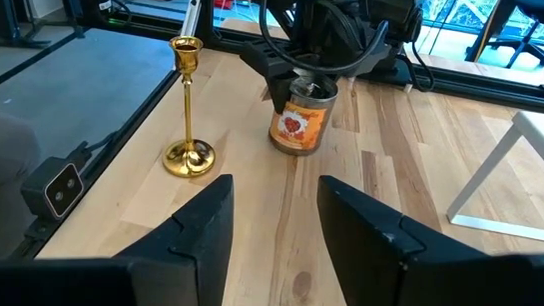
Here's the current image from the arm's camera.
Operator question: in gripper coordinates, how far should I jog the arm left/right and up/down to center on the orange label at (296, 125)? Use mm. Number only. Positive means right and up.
[48, -84]
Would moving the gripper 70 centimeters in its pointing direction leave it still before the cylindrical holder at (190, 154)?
no
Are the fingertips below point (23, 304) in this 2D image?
no
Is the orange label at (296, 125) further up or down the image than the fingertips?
up
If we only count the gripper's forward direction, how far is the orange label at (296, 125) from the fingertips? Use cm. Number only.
29.6
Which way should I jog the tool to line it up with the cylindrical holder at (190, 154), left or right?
left
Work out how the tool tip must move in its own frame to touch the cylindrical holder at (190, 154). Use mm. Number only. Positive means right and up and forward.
[-88, -116, 276]
